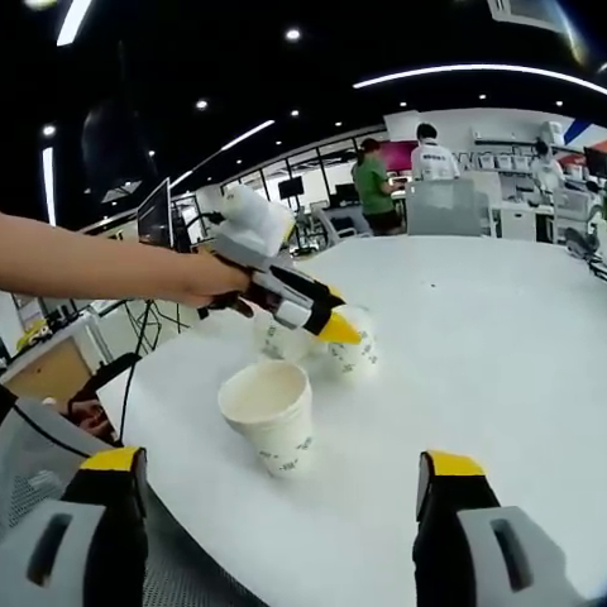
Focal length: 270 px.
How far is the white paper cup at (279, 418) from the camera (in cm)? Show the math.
Actual span ≈ 6.5 cm
Opposite edges: (224, 418), (310, 418)
Span in pixels = 310 - 224 = 86 px
Depth = focal length * actual span / span in pixels = 270 * 6.5 / 86 = 20.4 cm
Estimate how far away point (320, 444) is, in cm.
24.9
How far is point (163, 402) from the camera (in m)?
0.39
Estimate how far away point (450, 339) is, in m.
0.34
